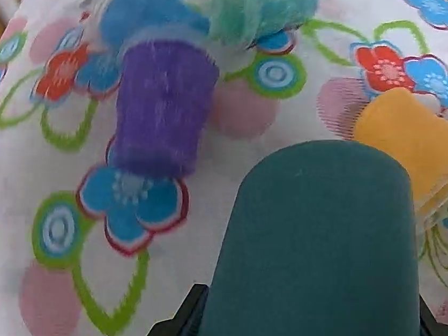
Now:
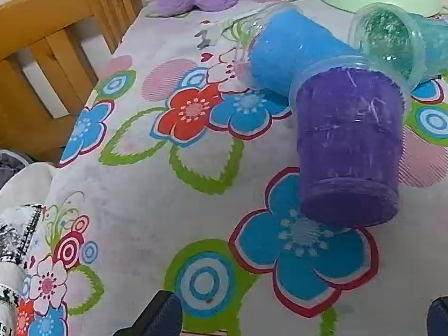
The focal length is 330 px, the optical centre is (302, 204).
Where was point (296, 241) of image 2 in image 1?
[124, 191]
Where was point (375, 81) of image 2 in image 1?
[175, 52]
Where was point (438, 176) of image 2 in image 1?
[261, 129]
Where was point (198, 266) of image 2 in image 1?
[54, 215]
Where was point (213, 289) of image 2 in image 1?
[64, 233]
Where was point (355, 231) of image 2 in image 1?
[172, 182]
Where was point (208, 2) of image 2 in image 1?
out of view
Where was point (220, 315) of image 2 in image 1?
[68, 255]
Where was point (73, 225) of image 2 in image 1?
out of view
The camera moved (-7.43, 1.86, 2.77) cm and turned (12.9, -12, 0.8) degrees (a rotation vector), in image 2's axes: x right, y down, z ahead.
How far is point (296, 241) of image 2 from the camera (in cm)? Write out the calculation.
Same point in image 1: (124, 191)
Lens distortion: too large to triangulate
Depth ~ 19.4 cm
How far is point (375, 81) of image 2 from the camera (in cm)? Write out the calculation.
Same point in image 1: (175, 52)
Lens distortion: too large to triangulate
Depth ~ 16.8 cm
